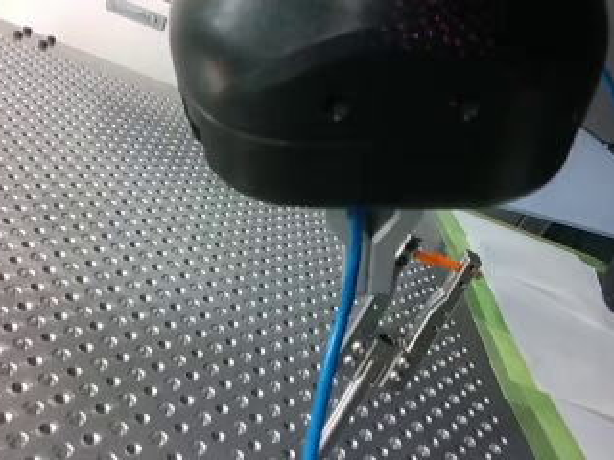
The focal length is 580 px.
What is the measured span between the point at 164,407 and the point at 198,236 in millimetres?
189

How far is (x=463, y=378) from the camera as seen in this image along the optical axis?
1.472 feet

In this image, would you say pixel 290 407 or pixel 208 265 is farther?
pixel 208 265

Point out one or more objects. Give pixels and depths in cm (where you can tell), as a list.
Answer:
- blue cable (340, 336)
- orange-marked clip (438, 261): 20.5 cm

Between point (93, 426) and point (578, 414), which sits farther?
point (578, 414)

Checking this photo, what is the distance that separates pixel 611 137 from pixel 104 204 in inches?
45.90

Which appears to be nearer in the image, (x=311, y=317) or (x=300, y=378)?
(x=300, y=378)

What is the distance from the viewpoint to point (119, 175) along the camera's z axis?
518 mm

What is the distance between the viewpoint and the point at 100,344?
331 millimetres

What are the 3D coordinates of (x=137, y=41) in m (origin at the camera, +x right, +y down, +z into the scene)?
(-0.310, -0.346, 1.093)

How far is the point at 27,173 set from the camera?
1.510 ft

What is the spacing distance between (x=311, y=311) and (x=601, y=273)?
0.638m

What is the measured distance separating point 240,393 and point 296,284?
0.147 metres

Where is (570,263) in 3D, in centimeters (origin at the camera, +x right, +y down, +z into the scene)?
(39.2, 5.0, 85.7)

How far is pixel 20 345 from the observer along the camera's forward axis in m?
0.313

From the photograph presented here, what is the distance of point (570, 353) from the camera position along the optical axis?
577 mm

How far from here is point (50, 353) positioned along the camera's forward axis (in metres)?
0.312

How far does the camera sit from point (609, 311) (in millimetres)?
803
